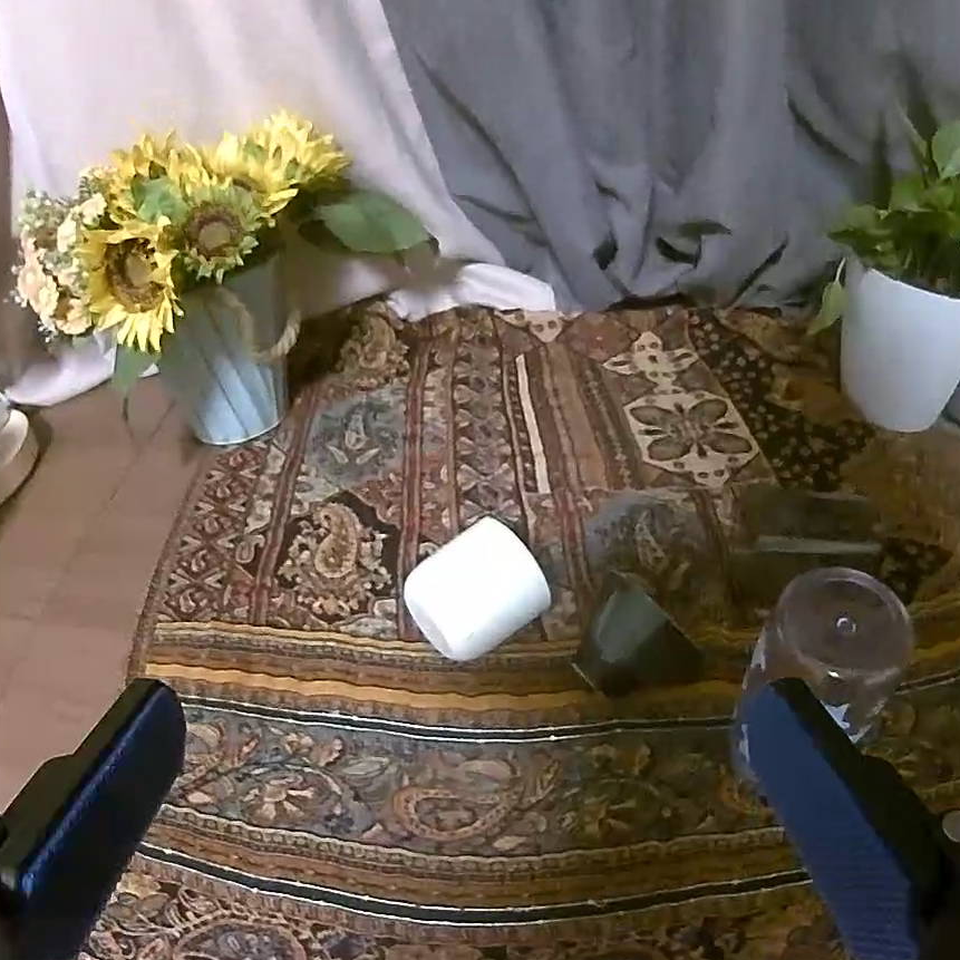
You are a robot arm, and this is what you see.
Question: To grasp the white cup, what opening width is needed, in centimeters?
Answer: 7.4 cm.

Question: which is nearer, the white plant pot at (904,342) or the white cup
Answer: The white cup.

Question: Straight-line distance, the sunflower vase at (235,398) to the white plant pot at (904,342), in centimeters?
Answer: 56.8 cm.

